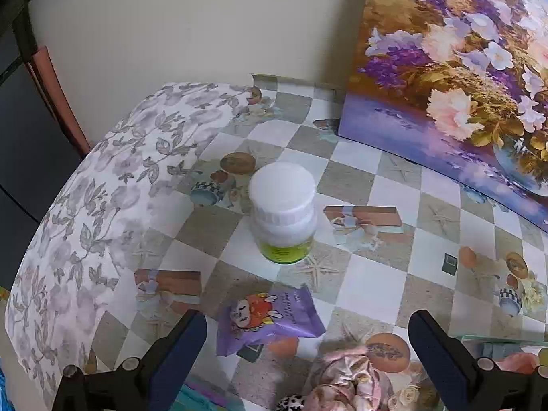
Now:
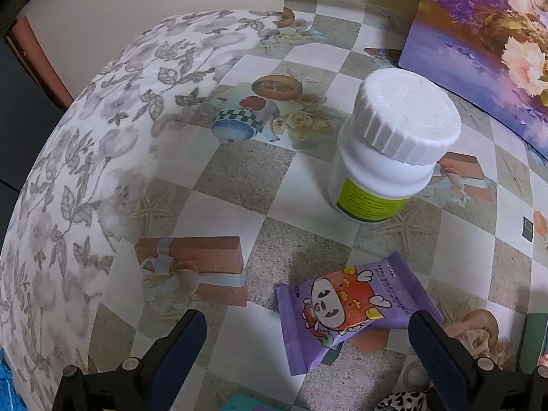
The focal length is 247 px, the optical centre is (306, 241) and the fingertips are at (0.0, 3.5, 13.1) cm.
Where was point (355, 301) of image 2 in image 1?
[258, 312]
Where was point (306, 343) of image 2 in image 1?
[228, 338]
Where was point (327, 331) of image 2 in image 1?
[238, 330]
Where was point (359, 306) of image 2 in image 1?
[259, 315]
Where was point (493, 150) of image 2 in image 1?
[418, 198]
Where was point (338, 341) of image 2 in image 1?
[248, 339]
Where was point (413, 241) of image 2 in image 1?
[322, 278]
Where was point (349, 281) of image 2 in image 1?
[258, 300]
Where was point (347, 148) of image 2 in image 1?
[253, 217]
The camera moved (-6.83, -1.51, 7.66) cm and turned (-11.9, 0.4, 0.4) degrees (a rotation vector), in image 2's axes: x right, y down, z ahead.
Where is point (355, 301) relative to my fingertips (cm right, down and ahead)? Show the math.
Same point in image 1: (258, 312)
Lens distortion: small
Without the rotation = (258, 312) rotated by (11.9, -0.4, -0.4) degrees = (258, 259)
Shift in x = 258 − 355 = -97 px
Pixels from centre = 258 − 306 = -48 px
Depth = (focal length × move right − pixels from centre × move ahead) ÷ shift = (247 × (-6.83) − (-48) × 7.66) ÷ (-97) = (-1687.01 − (-367.68)) ÷ (-97) = -1319.33 ÷ (-97) = 13.6 cm
Right of the camera = (x − centre x) × depth ÷ focal length = (355 − 306) × 13.6 ÷ 247 = 2.7 cm
Down from the camera = (y − centre y) × depth ÷ focal length = (301 − 241) × 13.6 ÷ 247 = 3.3 cm
Offset = (right, down, depth) − fingertips = (2.7, 3.3, 13.6) − (0.0, 3.5, 13.1) = (2.7, -0.2, 0.5) cm
Between the fingers? maybe
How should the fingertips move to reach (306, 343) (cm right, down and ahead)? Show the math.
Same point in image 1: (228, 338)
Lens distortion: too large to triangulate
Estimated depth ≈ 13.0 cm
Right of the camera ≈ 0.0 cm
Down from the camera ≈ 5.7 cm
Offset = (right, down, depth) − fingertips = (0.0, 5.7, 13.0) − (0.0, 3.5, 13.1) = (0.0, 2.2, -0.1) cm
Between the fingers? no
